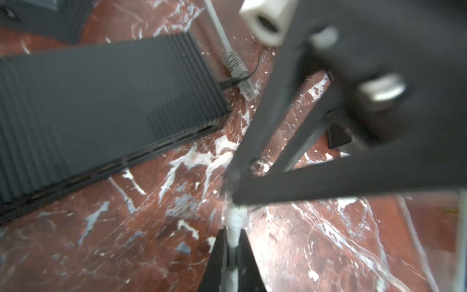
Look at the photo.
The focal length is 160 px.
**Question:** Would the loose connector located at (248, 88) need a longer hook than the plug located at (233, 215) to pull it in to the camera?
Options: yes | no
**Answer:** yes

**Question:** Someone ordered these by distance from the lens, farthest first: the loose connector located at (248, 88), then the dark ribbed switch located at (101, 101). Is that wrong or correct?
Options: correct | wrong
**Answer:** correct

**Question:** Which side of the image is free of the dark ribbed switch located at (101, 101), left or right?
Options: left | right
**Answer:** right

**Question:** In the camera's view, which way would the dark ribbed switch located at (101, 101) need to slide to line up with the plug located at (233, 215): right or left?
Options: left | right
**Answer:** right

